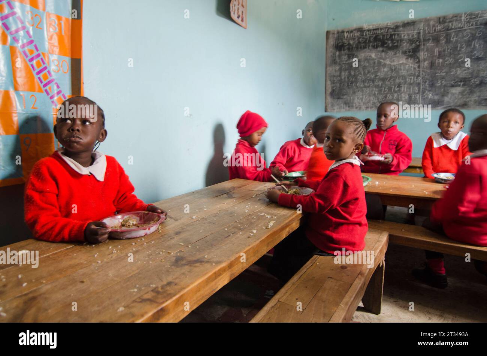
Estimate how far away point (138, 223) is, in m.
1.50
